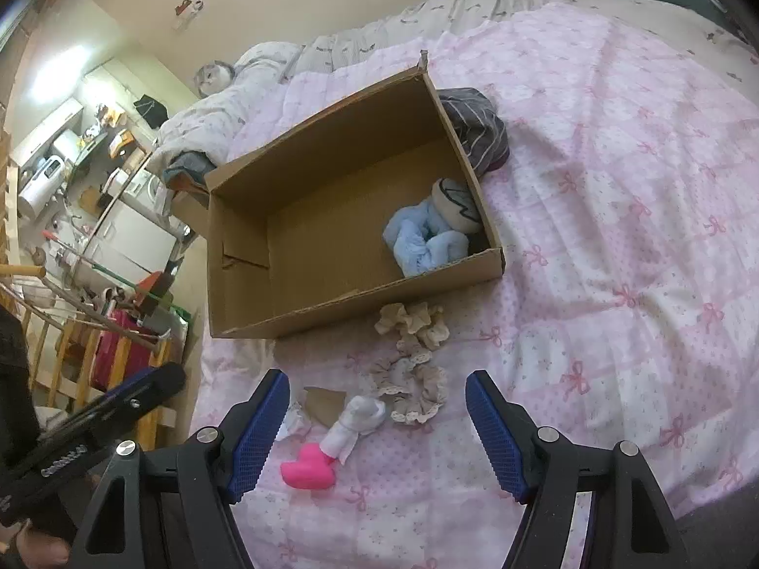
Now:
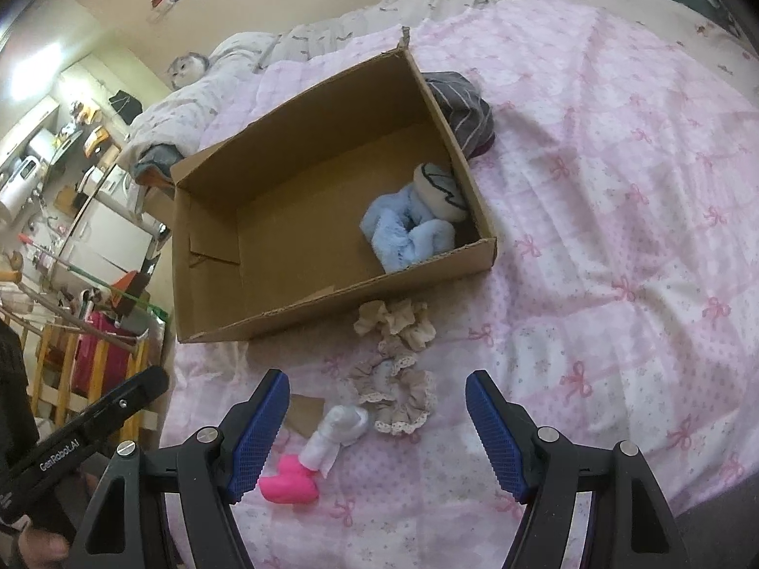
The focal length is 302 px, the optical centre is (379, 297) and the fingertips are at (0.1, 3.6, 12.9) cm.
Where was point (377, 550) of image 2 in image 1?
[387, 533]
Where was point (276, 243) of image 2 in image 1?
[304, 249]
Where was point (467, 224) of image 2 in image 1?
[480, 235]
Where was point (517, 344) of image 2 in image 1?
[523, 344]
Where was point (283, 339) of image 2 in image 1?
[309, 337]
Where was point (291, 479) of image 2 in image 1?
[311, 466]
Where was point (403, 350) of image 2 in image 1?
[420, 348]
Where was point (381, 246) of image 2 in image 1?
[402, 254]
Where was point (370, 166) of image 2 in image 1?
[392, 179]
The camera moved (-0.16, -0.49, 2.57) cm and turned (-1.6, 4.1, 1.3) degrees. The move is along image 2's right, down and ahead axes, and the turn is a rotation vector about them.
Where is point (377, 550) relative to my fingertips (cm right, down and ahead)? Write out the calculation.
Same point in image 1: (387, 533)
Lens distortion: too large to triangulate
Depth ≈ 16.6 cm
Right of the camera ≈ -0.2 cm
Down from the camera ≈ 18.8 cm
Offset = (right, down, depth) - fingertips = (-0.2, 18.8, 16.6) - (0.1, 3.6, 12.9) = (-0.3, 15.2, 3.7) cm
If I closed now, would that point be between the fingertips? no
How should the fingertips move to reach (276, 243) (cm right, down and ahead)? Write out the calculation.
Same point in image 1: (304, 249)
Lens distortion: small
With the camera's turn undone = (304, 249) rotated by (1.6, -4.1, -1.3) degrees = (279, 241)
Shift in x = 279 - 276 = 3 px, too small to triangulate
Depth ≈ 33.3 cm
Right of the camera ≈ -12.0 cm
Down from the camera ≈ -6.3 cm
Offset = (right, down, depth) - fingertips = (-12.0, -6.3, 33.3) - (0.1, 3.6, 12.9) = (-12.1, -9.9, 20.4) cm
If I closed now, would that point be between the fingertips? no
